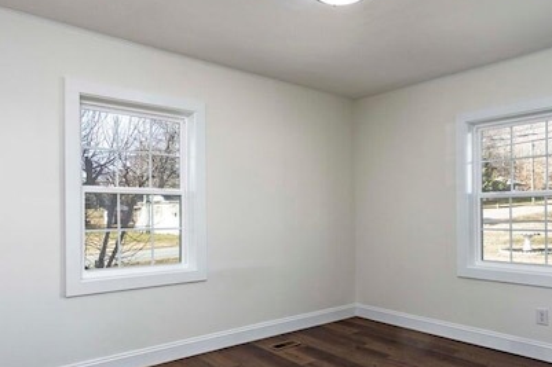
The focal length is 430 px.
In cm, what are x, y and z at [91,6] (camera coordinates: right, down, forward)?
(-119, -114, 285)

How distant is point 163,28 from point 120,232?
159 centimetres

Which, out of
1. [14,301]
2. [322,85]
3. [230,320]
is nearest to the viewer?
[14,301]

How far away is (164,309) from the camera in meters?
3.46

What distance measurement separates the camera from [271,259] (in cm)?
421

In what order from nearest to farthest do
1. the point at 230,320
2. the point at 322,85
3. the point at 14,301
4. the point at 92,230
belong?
the point at 14,301 < the point at 92,230 < the point at 230,320 < the point at 322,85

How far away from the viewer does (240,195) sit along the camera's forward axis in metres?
4.02

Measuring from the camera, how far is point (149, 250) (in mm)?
3559

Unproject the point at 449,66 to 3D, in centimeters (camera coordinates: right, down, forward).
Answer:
(156, -104, 395)

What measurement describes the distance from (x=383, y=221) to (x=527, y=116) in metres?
1.71

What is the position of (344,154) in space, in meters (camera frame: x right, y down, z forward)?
(0.79, -0.32, 4.99)

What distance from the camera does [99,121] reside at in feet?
11.0

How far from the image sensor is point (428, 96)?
14.3ft

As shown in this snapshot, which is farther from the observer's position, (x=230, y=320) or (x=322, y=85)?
(x=322, y=85)

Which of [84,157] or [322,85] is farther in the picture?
[322,85]

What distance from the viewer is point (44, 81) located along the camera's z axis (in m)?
3.00

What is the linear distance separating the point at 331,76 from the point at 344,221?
165cm

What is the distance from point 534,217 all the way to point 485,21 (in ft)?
5.69

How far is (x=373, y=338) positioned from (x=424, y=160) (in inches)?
72.4

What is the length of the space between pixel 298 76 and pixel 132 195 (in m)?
1.94

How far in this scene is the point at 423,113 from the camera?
14.4ft

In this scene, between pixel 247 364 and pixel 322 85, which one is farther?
pixel 322 85

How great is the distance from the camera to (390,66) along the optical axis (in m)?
3.94
